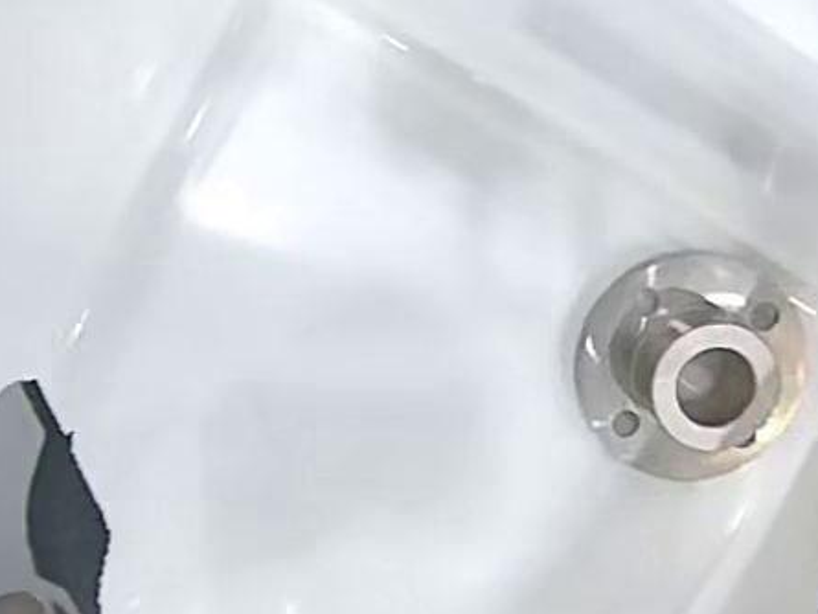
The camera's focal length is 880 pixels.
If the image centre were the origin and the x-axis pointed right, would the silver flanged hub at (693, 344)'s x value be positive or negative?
Positive.
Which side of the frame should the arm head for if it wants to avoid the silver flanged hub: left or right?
Left.
